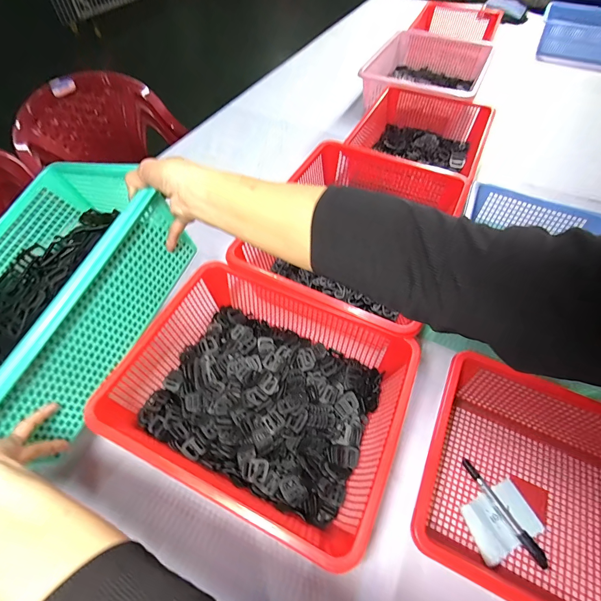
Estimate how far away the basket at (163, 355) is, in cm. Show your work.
Endpoints: (97, 389), (367, 548)
True size ≈ 45.1 cm
Size in pixels = √((367 − 97)² + (548 − 389)²) = 313 px
Focal length ≈ 330 px
Depth = focal length × true size / size in pixels = 330 × 45.1 / 313 = 47.5 cm
